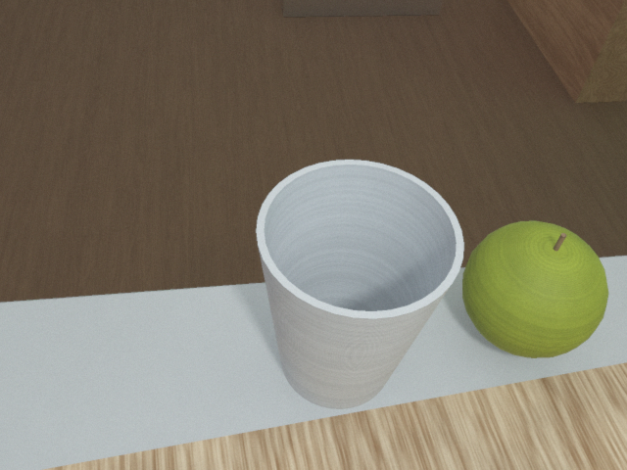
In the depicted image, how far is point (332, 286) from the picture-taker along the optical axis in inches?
12.42

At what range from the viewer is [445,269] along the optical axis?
24.4 cm

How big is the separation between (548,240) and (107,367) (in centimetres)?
22.3

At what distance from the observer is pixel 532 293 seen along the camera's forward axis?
0.280 metres

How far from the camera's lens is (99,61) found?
6.101ft

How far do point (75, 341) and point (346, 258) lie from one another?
143 millimetres

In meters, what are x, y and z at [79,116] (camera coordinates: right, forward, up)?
(-0.644, 1.690, 0.328)

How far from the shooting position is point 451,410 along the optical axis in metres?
0.300

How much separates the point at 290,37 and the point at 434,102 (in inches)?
21.02

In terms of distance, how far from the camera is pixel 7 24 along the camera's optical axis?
1950 millimetres

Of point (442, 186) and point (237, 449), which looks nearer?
point (237, 449)

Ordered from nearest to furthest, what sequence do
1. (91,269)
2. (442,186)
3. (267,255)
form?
(267,255), (91,269), (442,186)

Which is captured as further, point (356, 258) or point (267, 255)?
point (356, 258)

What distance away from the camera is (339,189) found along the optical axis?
273 mm

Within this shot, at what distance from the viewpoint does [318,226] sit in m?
0.284

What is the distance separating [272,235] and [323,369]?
0.198ft

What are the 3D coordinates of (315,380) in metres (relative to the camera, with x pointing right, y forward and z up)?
(0.001, 0.272, -0.064)
